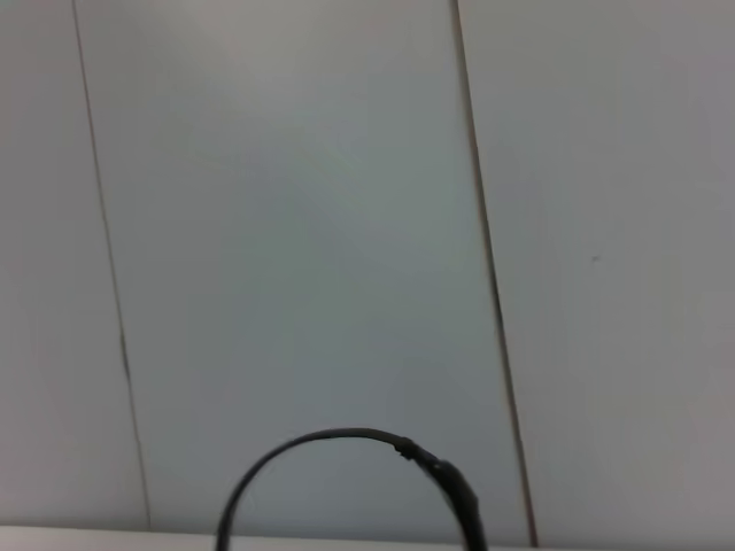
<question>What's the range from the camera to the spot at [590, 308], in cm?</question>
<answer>51.1 centimetres</answer>
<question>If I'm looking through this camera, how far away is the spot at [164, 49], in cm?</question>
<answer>66.0 centimetres</answer>
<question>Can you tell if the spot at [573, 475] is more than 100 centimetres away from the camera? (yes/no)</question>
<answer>No</answer>
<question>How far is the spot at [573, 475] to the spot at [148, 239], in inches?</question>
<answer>17.7 inches</answer>
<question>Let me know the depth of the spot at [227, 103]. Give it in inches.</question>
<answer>25.1 inches</answer>
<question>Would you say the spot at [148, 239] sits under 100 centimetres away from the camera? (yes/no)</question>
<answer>Yes</answer>
